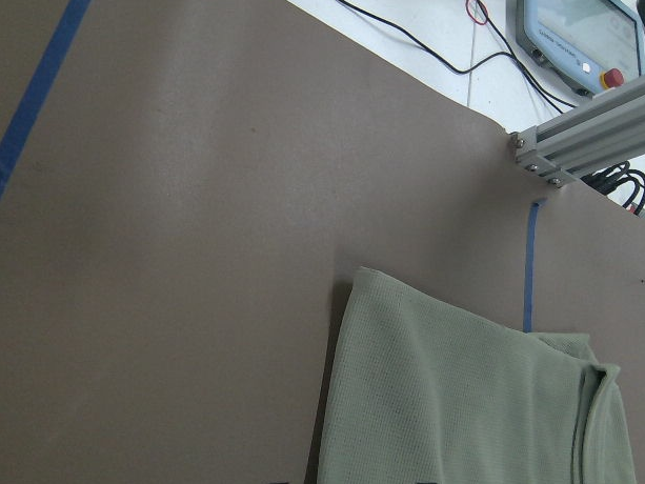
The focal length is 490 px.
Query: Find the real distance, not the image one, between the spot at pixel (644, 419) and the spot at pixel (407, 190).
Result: 34.0 centimeters
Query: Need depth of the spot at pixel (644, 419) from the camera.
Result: 47.7 centimeters
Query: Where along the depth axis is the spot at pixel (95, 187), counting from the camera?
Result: 26.8 centimeters
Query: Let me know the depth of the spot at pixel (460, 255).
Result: 40.2 centimeters
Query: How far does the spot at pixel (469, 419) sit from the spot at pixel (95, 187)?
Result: 30.2 centimeters
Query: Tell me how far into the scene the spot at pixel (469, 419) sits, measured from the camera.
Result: 36.6 centimeters
